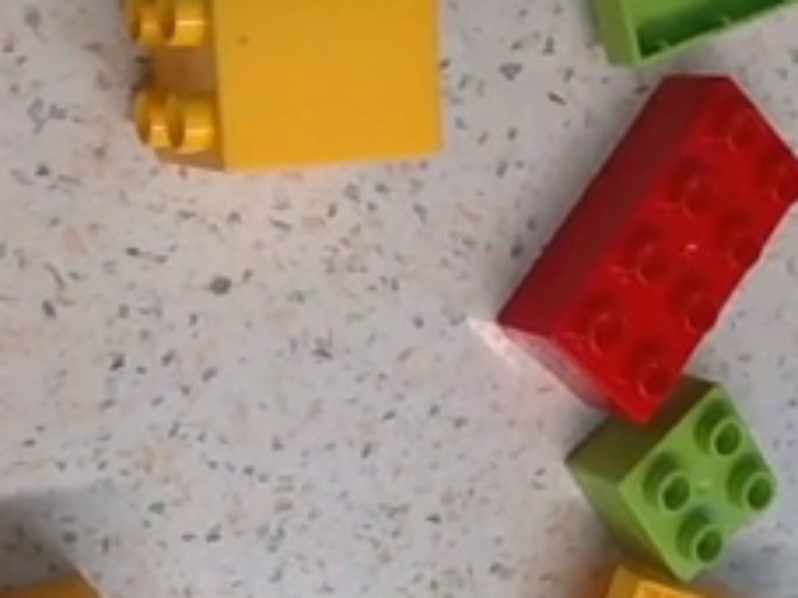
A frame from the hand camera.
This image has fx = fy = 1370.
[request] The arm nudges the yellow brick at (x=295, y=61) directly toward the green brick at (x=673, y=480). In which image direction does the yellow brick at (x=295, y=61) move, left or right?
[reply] right
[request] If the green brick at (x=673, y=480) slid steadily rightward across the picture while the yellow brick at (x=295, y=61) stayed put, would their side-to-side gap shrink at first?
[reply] no
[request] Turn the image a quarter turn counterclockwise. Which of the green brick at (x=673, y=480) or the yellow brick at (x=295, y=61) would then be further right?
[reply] the green brick
